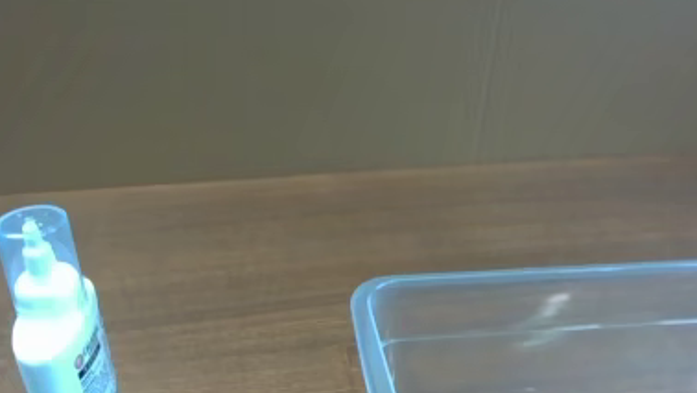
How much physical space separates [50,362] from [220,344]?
15.7 cm

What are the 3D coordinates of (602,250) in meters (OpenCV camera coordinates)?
(0.204, 0.044, 0.503)

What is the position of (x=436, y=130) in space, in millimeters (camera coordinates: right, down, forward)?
(88, -67, 633)

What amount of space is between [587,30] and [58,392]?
0.572 meters

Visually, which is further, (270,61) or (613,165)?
(613,165)

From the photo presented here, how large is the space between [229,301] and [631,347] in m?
0.255

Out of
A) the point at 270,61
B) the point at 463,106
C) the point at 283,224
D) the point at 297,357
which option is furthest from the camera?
the point at 463,106

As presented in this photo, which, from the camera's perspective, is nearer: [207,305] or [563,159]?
[207,305]

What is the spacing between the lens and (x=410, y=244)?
502 millimetres

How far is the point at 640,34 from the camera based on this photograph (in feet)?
2.066

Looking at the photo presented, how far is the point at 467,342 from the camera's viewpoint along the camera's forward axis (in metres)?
0.281

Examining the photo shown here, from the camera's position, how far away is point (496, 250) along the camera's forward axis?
1.636 ft

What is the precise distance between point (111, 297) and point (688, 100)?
0.612 meters

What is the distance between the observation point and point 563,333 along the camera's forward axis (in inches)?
11.47

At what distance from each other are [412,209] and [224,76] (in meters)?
0.215

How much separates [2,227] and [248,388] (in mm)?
171

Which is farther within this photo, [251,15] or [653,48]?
[653,48]

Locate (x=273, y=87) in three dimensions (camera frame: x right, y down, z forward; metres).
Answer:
(-0.073, -0.103, 0.581)

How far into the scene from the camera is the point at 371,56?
58.6 cm

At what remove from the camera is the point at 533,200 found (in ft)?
1.915

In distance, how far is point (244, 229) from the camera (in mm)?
519

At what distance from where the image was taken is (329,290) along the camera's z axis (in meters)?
0.438

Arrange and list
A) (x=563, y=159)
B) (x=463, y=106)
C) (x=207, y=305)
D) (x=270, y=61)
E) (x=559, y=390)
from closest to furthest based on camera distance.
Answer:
(x=559, y=390) < (x=207, y=305) < (x=270, y=61) < (x=463, y=106) < (x=563, y=159)
